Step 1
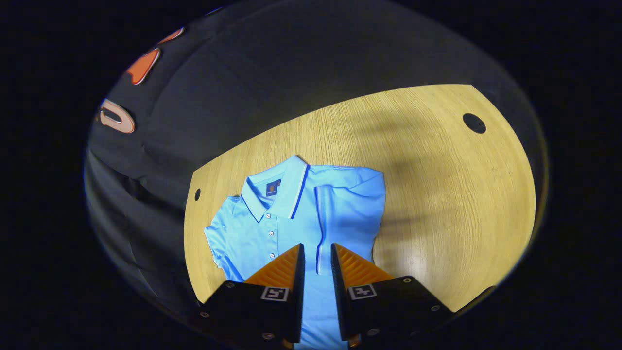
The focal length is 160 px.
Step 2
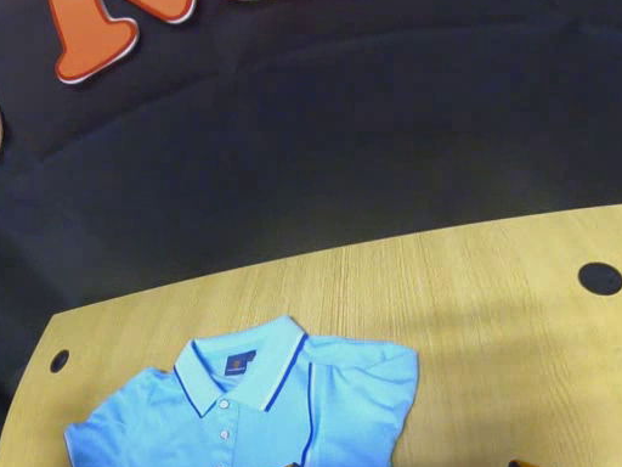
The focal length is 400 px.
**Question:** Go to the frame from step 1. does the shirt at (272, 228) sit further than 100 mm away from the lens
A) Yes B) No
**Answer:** A)

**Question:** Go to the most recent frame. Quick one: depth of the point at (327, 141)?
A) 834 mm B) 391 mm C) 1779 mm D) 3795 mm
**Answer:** B)

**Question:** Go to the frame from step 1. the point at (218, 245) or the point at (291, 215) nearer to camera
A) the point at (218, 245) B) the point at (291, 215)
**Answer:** B)

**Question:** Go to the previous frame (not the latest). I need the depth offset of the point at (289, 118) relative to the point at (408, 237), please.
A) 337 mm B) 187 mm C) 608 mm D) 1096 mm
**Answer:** B)

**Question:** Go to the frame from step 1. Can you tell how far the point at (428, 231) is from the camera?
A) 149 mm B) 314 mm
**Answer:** A)

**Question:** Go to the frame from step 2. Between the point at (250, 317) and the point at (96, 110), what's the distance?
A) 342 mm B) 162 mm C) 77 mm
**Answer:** A)

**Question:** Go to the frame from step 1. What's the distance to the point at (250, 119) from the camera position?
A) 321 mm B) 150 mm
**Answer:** A)

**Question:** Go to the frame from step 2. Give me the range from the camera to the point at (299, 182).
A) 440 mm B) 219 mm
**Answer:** A)

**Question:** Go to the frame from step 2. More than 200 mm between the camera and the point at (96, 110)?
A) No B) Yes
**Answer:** B)

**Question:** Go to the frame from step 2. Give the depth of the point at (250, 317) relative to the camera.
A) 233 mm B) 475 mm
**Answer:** B)

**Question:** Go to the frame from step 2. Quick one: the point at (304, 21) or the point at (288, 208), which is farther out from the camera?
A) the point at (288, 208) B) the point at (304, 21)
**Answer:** A)

